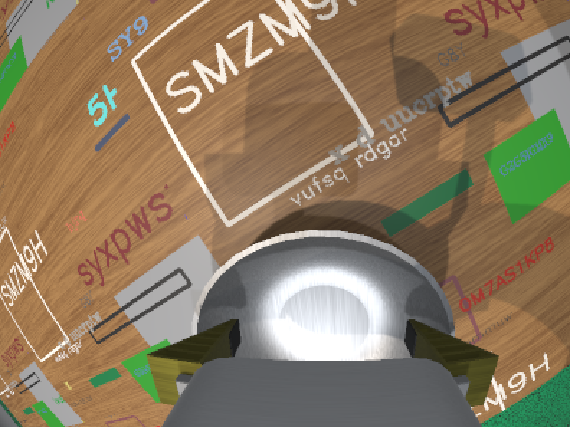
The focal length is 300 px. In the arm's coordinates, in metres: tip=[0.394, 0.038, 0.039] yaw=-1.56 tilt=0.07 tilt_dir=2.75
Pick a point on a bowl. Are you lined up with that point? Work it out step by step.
Bowl: pixel (323, 298)
Where the gripper would land: (324, 313)
Error right in the image ≈ -0.001 m
Error up in the image ≈ 0.011 m
Image right, in the arm's axes = (cos(yaw), sin(yaw)) = (cos(-1.56), sin(-1.56)) = (0.011, -1.000)
Image up, in the arm's axes = (-sin(yaw), cos(yaw)) = (1.000, 0.011)
Move = error right * image right + error up * image up = -0.001 * (0.011, -1.000) + 0.011 * (1.000, 0.011) = (0.011, 0.001) m
Goal = tip + move = (0.394, 0.038) + (0.011, 0.001) = (0.405, 0.039) m
Distance to move = sqrt(0.011^2 + 0.001^2) = 0.011 m
Lined up (within 0.02 m)? 0.011 < 0.02, so yes
